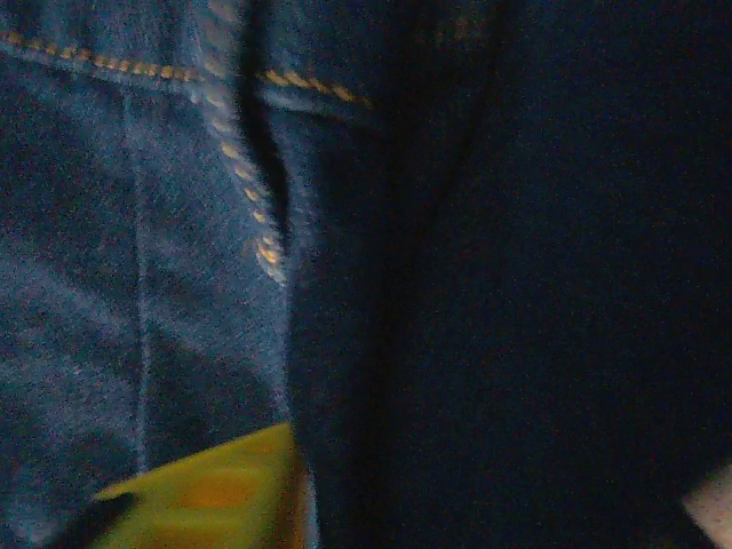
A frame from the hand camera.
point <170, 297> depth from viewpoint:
12cm.
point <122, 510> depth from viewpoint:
6cm.
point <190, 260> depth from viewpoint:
12cm.
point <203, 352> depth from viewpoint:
12cm.
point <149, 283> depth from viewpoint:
12cm.
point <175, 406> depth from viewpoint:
13cm.
